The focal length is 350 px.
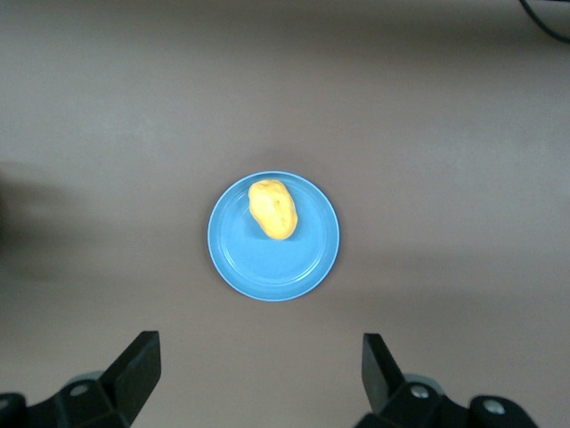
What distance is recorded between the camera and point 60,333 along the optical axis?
1.838 ft

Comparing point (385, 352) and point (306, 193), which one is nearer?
point (385, 352)

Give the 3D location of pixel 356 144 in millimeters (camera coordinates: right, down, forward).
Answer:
(108, -111, 536)

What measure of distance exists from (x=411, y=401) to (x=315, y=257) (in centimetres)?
43.9

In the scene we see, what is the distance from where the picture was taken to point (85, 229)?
1.795ft

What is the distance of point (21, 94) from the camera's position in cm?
53.0

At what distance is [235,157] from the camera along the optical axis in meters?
0.54

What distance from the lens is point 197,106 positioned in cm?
53.2

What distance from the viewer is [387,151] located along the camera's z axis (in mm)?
537

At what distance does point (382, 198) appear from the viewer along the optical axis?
54.3 centimetres

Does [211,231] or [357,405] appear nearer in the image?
[211,231]

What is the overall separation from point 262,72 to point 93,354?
0.53 meters

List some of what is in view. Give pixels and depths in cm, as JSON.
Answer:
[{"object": "plate", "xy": [285, 267], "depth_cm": 54.0}, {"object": "potato", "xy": [272, 209], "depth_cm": 48.4}]

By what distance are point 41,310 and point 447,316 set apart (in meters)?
0.66

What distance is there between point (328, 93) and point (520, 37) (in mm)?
306

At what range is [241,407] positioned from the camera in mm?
568

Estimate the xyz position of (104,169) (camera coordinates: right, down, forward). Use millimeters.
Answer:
(-288, -72, 540)
